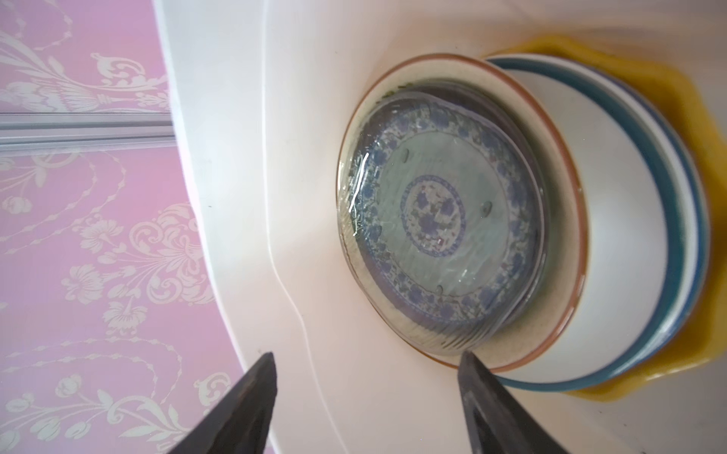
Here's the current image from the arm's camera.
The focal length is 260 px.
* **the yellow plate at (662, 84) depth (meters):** 0.096
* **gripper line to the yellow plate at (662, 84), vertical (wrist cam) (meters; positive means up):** +0.088
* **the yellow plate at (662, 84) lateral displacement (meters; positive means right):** +0.113
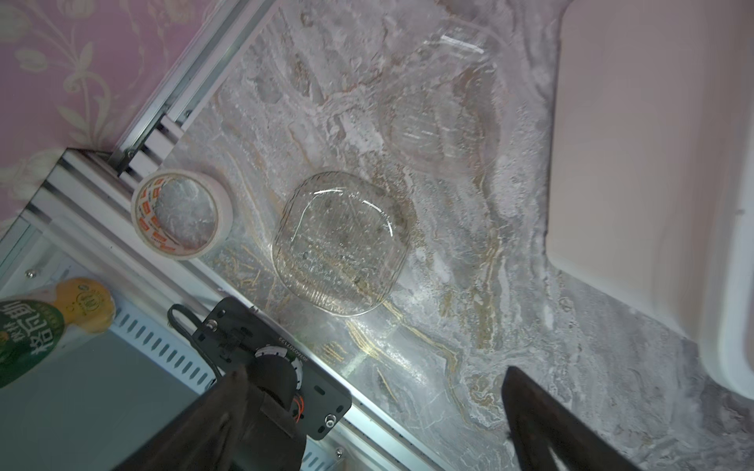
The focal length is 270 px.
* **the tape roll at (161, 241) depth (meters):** 0.284
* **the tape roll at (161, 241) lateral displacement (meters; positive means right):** -0.226
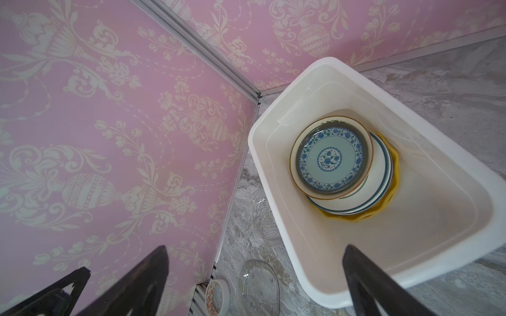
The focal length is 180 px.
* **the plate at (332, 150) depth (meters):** 0.394
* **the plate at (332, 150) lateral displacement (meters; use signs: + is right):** +0.177
